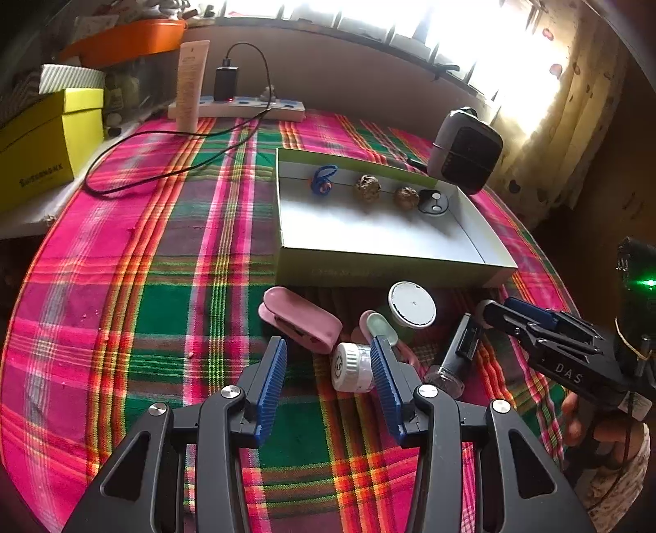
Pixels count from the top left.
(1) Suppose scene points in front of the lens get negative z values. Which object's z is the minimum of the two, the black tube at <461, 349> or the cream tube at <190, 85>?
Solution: The cream tube.
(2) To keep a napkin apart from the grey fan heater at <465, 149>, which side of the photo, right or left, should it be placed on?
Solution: Left.
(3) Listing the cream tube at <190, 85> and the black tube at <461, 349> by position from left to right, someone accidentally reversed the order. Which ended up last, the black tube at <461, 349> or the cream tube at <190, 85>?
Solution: The cream tube.
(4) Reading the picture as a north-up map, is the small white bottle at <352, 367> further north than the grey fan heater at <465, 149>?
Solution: No.
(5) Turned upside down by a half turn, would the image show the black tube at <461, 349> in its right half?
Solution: No.
